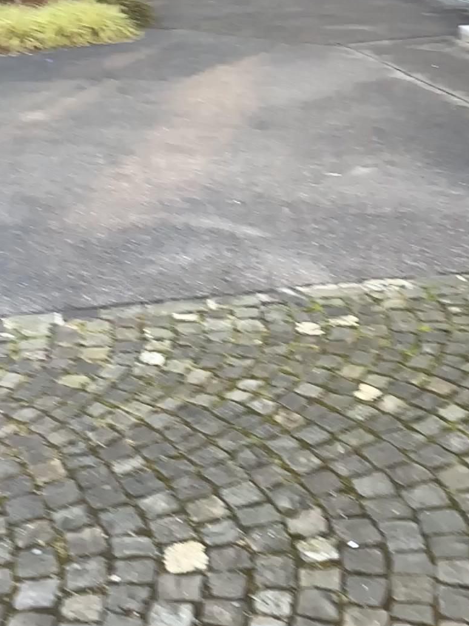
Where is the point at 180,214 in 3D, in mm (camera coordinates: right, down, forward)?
(-246, -449, 4453)

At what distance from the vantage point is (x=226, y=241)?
163 inches

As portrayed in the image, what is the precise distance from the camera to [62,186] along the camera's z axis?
4.83 metres

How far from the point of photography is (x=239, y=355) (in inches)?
124

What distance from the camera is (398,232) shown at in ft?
13.9

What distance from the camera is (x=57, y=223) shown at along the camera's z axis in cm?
419

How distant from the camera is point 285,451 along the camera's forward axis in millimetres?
2633

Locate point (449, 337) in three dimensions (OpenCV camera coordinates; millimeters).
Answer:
(725, 83, 3297)

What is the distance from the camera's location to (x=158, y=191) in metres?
4.81

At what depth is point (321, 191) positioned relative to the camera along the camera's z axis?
4792 millimetres

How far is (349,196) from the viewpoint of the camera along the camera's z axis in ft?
15.5

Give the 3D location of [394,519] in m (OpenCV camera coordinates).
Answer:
(0.39, 0.50, 2.35)
